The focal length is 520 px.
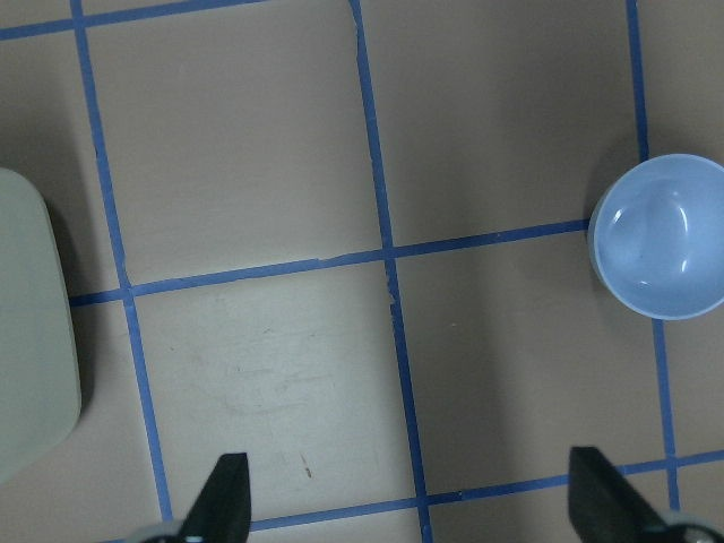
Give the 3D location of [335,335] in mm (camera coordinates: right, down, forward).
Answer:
(-29, 60, 484)

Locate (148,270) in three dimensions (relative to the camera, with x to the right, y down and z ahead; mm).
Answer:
(-200, 0, 478)

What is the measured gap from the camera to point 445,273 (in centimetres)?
48.0

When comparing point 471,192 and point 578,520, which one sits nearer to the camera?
point 578,520

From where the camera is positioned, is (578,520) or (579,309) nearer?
(578,520)

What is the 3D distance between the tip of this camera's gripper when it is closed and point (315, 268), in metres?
0.330

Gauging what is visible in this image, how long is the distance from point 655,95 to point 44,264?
55.2 centimetres

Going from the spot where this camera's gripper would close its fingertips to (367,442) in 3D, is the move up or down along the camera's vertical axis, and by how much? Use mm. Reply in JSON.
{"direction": "down", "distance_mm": 104}

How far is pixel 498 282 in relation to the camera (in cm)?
48.2

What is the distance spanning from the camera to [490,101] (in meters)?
0.469

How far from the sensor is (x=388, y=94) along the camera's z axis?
468 millimetres

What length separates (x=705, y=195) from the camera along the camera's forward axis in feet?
1.519

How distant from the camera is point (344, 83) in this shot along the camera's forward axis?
46.7cm

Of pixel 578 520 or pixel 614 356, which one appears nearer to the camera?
pixel 578 520

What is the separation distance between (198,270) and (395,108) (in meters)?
0.232

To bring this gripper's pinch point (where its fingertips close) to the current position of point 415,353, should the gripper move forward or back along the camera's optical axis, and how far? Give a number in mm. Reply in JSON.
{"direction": "forward", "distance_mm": 325}

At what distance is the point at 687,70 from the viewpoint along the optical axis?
1.540ft

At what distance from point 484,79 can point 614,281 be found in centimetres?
21.4

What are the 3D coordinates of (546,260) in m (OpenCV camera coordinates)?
(0.165, -0.009, 0.481)

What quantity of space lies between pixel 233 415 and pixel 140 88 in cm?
30.9

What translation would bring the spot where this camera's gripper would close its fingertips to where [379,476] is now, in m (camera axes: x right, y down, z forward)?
(0.000, 0.136, 0.334)

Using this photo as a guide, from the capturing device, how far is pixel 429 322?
0.484 metres

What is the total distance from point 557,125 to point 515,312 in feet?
0.572

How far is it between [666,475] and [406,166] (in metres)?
0.383

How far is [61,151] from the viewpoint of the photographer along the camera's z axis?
470 millimetres
